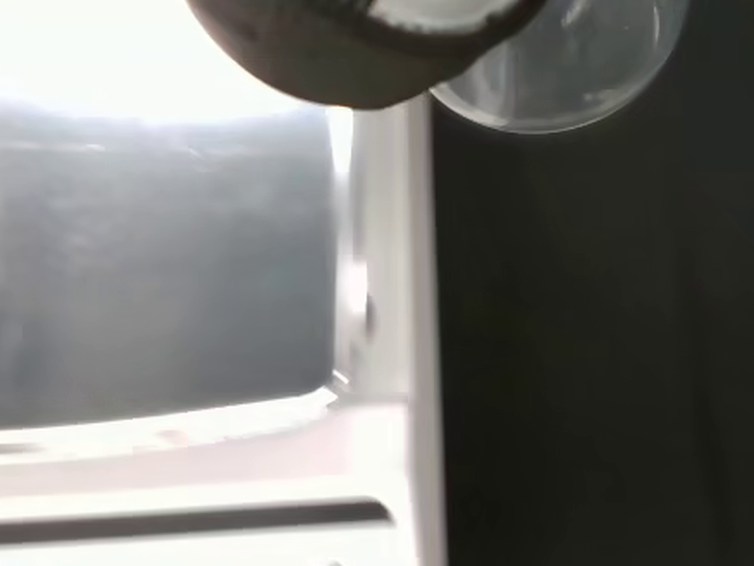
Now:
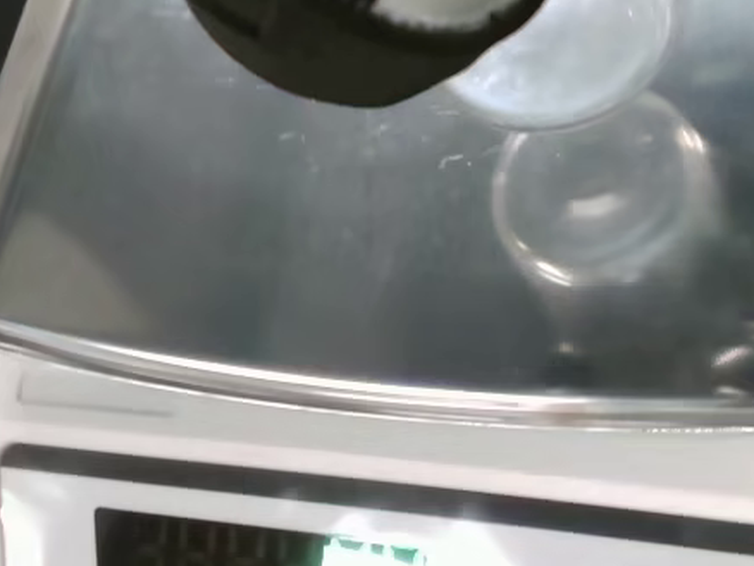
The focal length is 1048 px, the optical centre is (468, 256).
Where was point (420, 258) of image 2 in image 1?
[49, 333]
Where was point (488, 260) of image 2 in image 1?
[105, 326]
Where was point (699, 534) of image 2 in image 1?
[291, 515]
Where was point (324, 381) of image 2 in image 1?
out of view
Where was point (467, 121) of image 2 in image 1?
[84, 216]
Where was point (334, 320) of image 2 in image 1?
out of view
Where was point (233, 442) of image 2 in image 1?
out of view
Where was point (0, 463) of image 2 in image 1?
out of view
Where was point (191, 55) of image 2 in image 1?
out of view
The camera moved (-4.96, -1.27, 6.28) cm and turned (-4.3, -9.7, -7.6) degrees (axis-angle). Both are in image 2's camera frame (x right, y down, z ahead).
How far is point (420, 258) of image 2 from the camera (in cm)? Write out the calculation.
Match in image 1: (49, 333)
Lens distortion: small
Without the rotation = (49, 333) rotated by (4.3, 9.7, 7.6) degrees = (242, 211)
Shift in x = 242 − 420 = -178 px
Pixels from centre = 242 − 468 = -226 px
Depth = (focal length × move right − pixels from centre × move ahead) ÷ shift = (1048 × (-4.96) − (-226) × 6.28) ÷ (-178) = (-5198.08 − (-1419.28)) ÷ (-178) = -3778.8 ÷ (-178) = 21.2 cm
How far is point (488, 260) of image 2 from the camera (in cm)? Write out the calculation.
Match in image 1: (105, 326)
Lens distortion: small
Without the rotation = (105, 326) rotated by (4.3, 9.7, 7.6) degrees = (294, 211)
Shift in x = 294 − 488 = -194 px
Pixels from centre = 294 − 468 = -174 px
Depth = (focal length × move right − pixels from centre × move ahead) ÷ shift = (1048 × (-4.96) − (-174) × 6.28) ÷ (-194) = (-5198.08 − (-1092.72)) ÷ (-194) = -4105.36 ÷ (-194) = 21.2 cm
